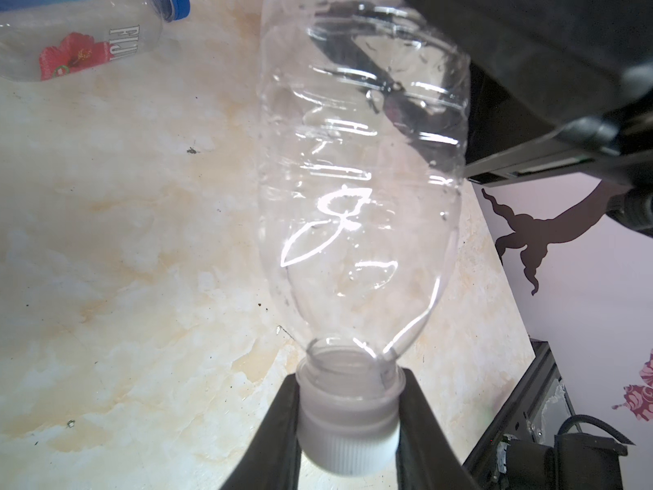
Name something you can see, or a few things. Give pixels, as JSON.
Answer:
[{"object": "clear bottle", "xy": [364, 212]}]

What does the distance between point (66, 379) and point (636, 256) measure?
2.575 feet

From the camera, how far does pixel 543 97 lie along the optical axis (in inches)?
2.16

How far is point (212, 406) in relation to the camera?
0.23 metres

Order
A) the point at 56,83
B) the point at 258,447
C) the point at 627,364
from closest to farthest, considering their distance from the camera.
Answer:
the point at 258,447, the point at 56,83, the point at 627,364

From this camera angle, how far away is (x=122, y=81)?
249 millimetres

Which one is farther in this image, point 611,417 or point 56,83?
point 611,417

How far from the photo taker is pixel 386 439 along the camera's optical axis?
0.252 feet

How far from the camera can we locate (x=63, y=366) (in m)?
0.19

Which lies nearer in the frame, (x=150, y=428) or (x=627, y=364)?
(x=150, y=428)

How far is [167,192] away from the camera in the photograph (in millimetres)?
247

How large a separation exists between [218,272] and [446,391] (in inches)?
13.26

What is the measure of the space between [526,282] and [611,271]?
0.15m

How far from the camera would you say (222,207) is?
0.887 ft

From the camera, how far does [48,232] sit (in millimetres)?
199

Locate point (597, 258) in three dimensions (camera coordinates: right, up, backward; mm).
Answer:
(535, -25, -508)

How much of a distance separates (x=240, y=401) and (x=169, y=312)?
0.294ft

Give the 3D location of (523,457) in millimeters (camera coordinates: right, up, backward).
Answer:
(260, -262, -353)
